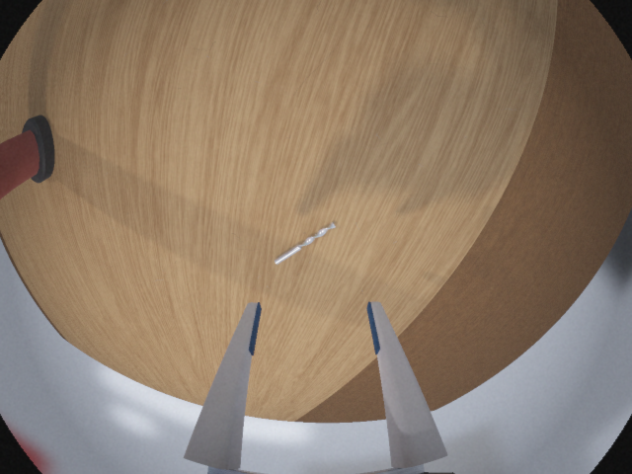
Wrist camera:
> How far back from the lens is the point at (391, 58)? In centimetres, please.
It's about 11.8 cm away.
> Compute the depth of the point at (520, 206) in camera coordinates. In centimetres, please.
I'd estimate 86.7 cm.
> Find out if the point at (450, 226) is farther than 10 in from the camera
no
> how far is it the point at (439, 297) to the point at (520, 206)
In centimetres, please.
~73.6 cm
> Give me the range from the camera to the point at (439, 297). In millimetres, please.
It's 1215 mm away.
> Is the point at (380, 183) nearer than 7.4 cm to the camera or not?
no
